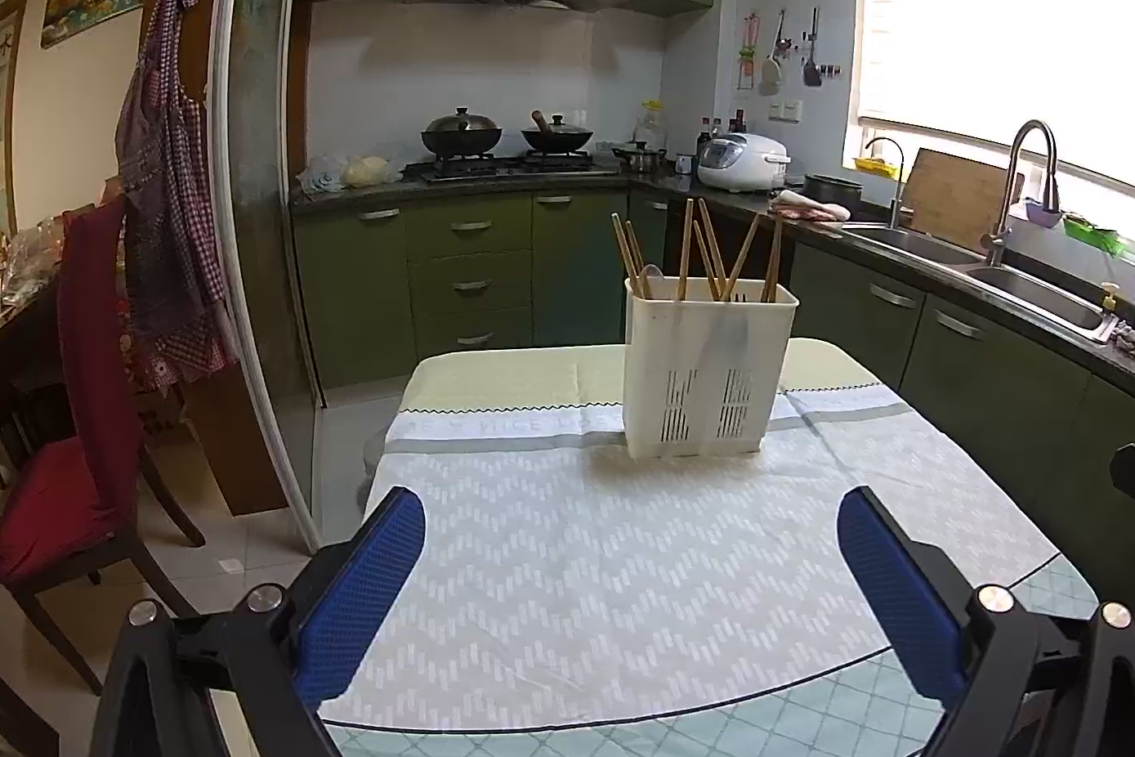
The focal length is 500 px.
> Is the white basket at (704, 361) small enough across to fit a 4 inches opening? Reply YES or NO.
NO
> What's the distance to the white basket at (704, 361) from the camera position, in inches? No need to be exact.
around 17 inches
